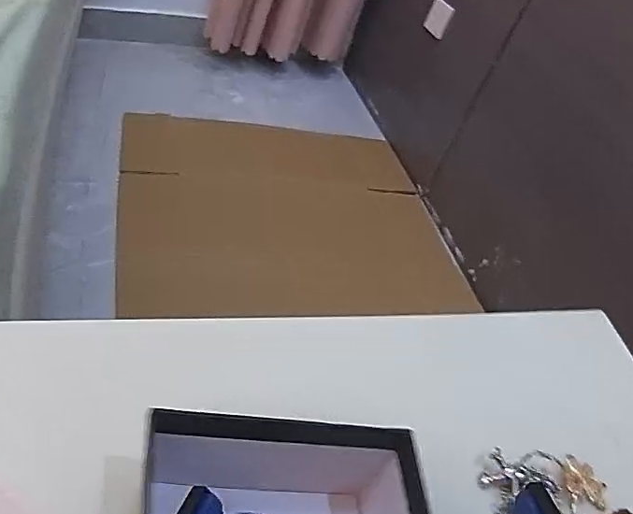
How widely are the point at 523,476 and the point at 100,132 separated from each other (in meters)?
1.18

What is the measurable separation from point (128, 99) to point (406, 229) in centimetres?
75.0

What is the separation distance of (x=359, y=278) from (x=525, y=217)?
334 mm

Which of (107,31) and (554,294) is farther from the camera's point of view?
(107,31)

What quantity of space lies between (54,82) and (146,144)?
0.41 meters

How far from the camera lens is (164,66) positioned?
1522mm

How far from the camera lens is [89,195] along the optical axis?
41.37 inches

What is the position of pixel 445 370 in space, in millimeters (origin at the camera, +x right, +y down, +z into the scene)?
(77, 67, 335)

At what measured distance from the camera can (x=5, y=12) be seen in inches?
22.01

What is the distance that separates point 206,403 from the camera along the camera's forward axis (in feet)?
0.90

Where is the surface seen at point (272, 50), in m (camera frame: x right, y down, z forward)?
(-0.135, -0.608, 1.619)

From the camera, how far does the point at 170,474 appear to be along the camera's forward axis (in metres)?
0.23

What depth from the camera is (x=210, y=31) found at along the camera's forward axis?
154.6 centimetres

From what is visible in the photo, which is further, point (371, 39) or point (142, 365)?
point (371, 39)

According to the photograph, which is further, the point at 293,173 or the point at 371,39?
the point at 371,39

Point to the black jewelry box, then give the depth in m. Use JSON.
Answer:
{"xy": [413, 499], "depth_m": 0.207}

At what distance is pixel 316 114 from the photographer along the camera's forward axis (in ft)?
5.08

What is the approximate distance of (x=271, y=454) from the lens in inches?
8.73
